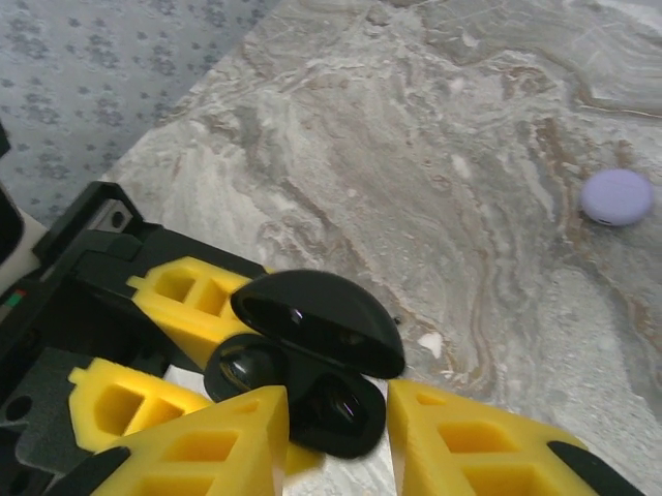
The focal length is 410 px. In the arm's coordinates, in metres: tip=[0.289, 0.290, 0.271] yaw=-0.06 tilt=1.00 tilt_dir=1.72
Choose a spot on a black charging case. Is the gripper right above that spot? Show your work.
Black charging case: pixel (327, 331)
Spot straight below the gripper: (344, 404)
Gap right in the picture ≈ -0.002 m
Gap up in the picture ≈ 0.016 m
Picture right, in the arm's axes = (cos(yaw), sin(yaw)) = (cos(-0.06), sin(-0.06)) = (0.998, -0.060)
Picture up, in the arm's axes = (-sin(yaw), cos(yaw)) = (0.060, 0.998)
Move = gap right × picture right + gap up × picture up = -0.002 × (0.998, -0.060) + 0.016 × (0.060, 0.998) = (-0.001, 0.016) m
Goal = tip + move = (0.289, 0.290) + (-0.001, 0.016) = (0.288, 0.306) m
Distance to move = √((-0.001)² + 0.016²) = 0.016 m
Lined up (within 0.02 m)? 0.016 < 0.02, so yes
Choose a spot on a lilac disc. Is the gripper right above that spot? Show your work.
Lilac disc: pixel (617, 196)
Spot straight below the gripper: (344, 404)
Gap right in the picture ≈ 0.166 m
Gap up in the picture ≈ 0.176 m
Picture right, in the arm's axes = (cos(yaw), sin(yaw)) = (cos(-0.06), sin(-0.06)) = (0.998, -0.060)
Picture up, in the arm's axes = (-sin(yaw), cos(yaw)) = (0.060, 0.998)
Move = gap right × picture right + gap up × picture up = 0.166 × (0.998, -0.060) + 0.176 × (0.060, 0.998) = (0.176, 0.166) m
Goal = tip + move = (0.289, 0.290) + (0.176, 0.166) = (0.465, 0.456) m
Distance to move = √(0.176² + 0.166²) = 0.242 m
Lined up (within 0.02 m)? 0.242 ≥ 0.02, so no
